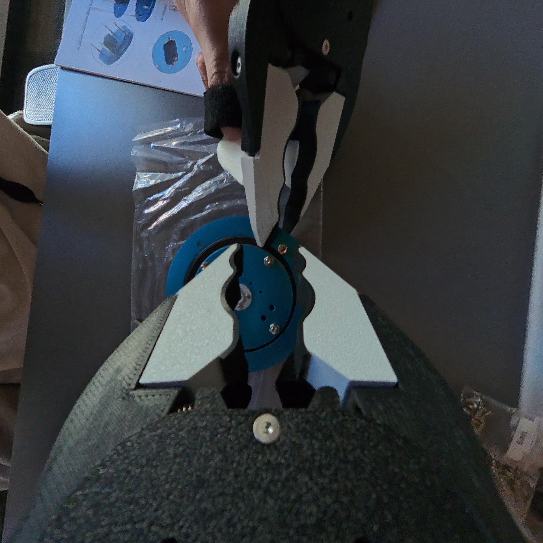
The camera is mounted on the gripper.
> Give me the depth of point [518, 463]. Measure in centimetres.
It's about 16.1 centimetres away.
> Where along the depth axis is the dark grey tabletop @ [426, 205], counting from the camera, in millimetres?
180 millimetres, roughly.
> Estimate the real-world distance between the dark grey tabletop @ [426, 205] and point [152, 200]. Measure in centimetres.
The distance is about 23.8 centimetres.
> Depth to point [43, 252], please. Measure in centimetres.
Somewhere near 23.2 centimetres.
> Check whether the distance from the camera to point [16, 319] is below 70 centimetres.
yes
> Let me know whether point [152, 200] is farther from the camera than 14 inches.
no
